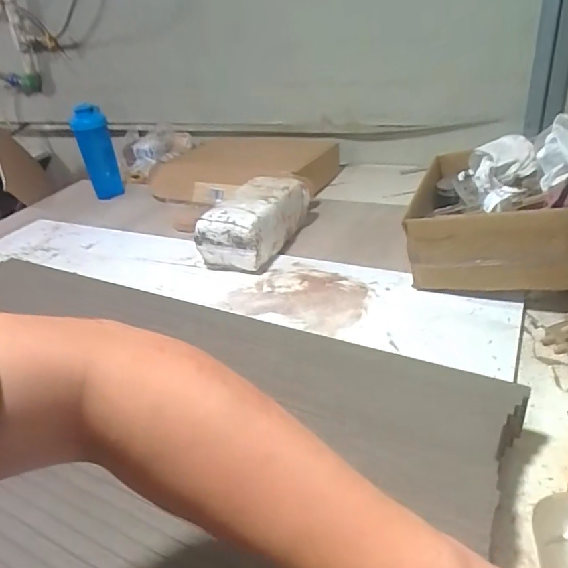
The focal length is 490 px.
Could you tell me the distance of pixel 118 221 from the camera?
4.164 feet

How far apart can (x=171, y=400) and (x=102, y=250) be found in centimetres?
90.1

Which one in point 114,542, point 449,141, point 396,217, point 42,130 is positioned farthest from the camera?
point 42,130

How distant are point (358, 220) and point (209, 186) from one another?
36.2cm

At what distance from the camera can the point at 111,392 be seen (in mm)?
229

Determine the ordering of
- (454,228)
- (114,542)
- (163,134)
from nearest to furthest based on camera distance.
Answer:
(114,542) → (454,228) → (163,134)

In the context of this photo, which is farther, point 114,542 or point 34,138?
point 34,138

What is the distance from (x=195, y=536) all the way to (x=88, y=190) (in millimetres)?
1209

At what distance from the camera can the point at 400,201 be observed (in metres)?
1.150

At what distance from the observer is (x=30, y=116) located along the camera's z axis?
205.5cm

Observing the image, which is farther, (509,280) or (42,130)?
(42,130)

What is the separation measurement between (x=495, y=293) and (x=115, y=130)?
61.77 inches

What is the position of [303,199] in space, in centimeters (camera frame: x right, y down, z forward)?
(3.9, -16.7, 98.2)

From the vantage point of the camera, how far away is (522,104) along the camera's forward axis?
1049 mm

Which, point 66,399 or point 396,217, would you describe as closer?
point 66,399

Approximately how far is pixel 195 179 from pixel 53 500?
2.908ft

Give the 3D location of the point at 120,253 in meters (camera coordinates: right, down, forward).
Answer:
(-0.339, -0.063, 1.023)

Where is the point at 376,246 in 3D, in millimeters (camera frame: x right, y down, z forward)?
(197, -80, 1050)

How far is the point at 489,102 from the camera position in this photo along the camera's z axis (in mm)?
1061

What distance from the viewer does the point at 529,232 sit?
2.128 ft

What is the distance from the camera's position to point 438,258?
0.717 meters

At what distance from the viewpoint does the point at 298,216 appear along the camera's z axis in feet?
3.222

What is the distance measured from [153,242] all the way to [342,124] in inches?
23.21
